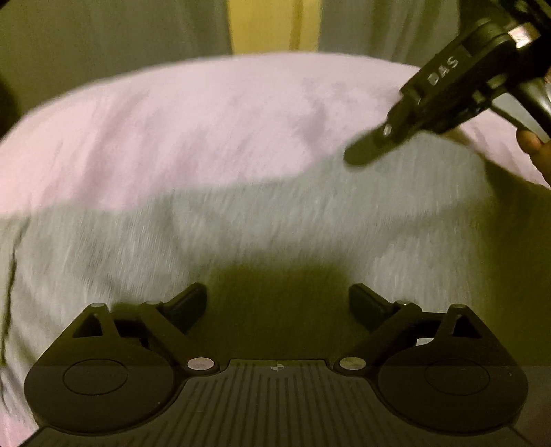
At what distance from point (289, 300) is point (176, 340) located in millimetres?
83

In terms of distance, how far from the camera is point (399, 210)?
17.8 cm

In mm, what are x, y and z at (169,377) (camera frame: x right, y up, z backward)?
(-27, -38, -53)

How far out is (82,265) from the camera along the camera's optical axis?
14.3 cm

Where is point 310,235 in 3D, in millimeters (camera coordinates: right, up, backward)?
(22, -5, -164)

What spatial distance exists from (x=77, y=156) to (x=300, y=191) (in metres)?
0.26

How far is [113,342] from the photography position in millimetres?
62

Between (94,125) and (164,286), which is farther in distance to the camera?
(94,125)

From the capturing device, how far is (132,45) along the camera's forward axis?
684 mm

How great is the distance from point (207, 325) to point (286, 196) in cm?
9.8

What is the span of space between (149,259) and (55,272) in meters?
0.09

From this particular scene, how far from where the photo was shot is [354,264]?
0.513ft

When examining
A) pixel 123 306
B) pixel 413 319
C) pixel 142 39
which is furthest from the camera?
pixel 142 39

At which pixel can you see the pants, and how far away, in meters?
(275, 220), 0.167 meters

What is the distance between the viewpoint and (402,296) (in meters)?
0.15

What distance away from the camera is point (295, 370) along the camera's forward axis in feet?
0.20

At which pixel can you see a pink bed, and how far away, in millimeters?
[172,130], 249 millimeters

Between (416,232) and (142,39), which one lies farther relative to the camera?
(142,39)

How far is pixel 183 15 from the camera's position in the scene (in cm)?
63.2
